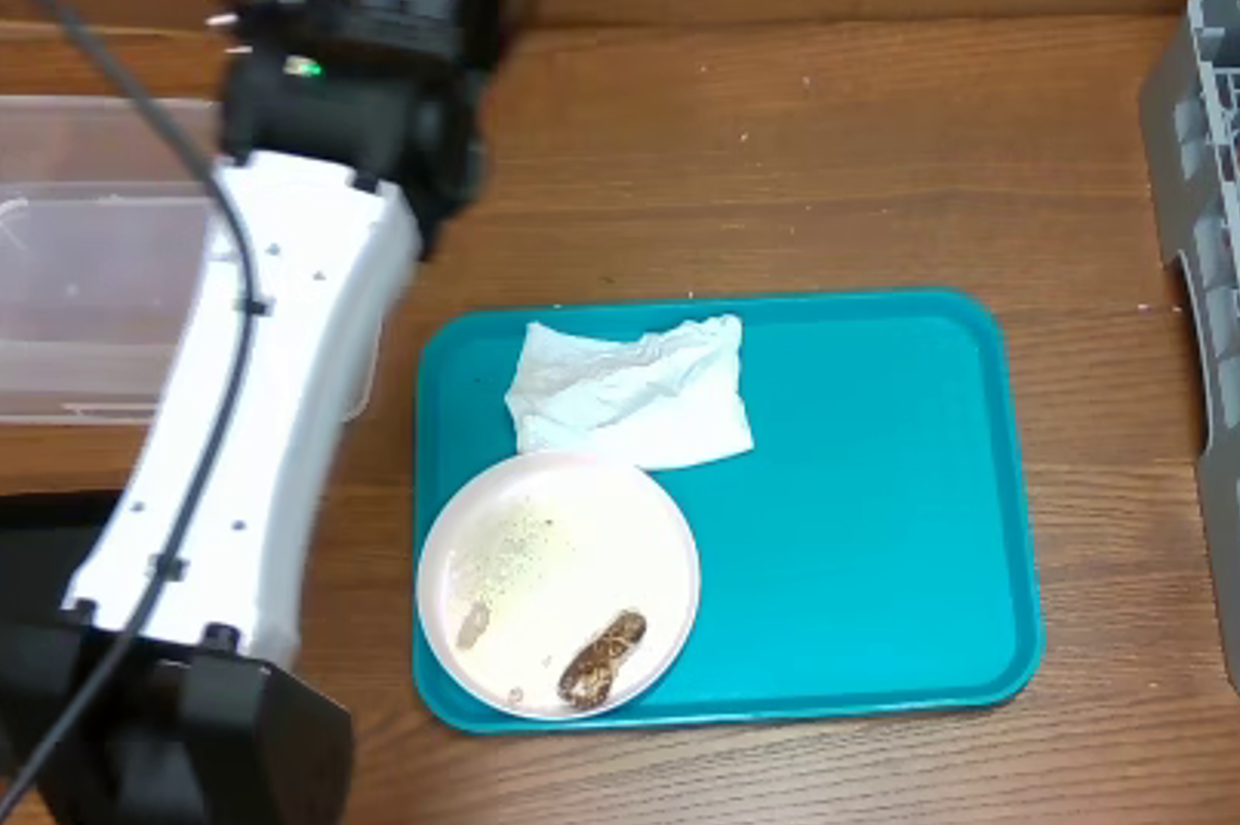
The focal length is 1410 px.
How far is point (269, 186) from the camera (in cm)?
49.7
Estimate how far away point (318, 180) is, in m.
0.50
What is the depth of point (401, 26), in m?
0.57
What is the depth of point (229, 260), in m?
0.49
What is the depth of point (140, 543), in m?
0.46
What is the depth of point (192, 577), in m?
0.45
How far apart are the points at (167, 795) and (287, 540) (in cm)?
9.9
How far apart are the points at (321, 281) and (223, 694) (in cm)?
14.7
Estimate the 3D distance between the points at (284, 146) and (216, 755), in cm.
21.5
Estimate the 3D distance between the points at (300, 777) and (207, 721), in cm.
5.4
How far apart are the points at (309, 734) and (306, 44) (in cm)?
25.1
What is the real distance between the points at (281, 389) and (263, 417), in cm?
1.2
